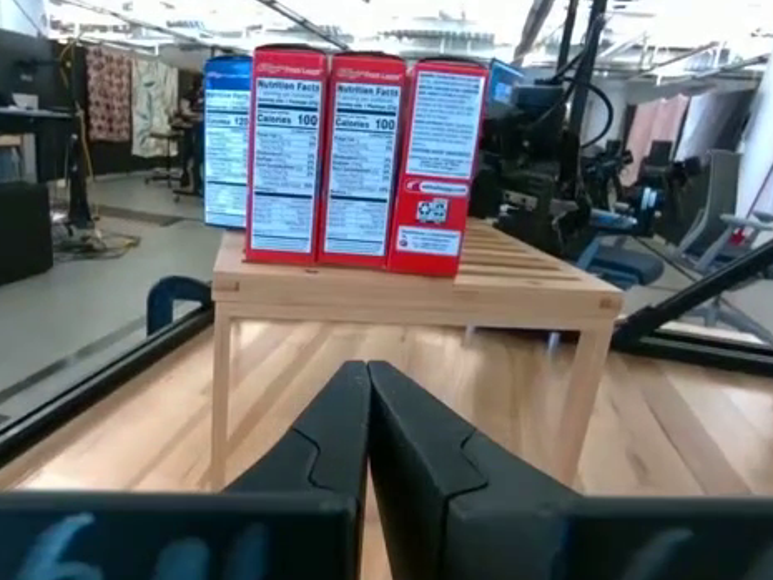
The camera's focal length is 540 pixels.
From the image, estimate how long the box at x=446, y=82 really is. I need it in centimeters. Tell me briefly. Best guess, 11.9 cm.
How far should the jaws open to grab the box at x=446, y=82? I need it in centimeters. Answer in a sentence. It measures about 4.0 cm.
